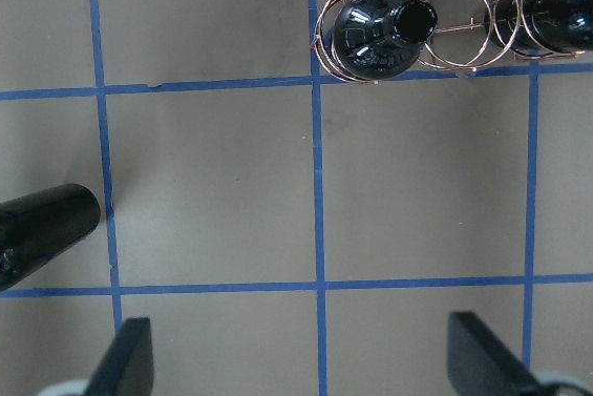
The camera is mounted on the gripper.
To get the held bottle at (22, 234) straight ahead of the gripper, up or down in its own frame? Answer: down
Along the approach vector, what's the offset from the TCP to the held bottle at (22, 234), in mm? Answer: 253
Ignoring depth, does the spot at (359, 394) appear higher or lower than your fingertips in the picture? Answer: lower
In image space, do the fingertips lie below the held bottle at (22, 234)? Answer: yep
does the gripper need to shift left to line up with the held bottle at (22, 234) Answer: yep
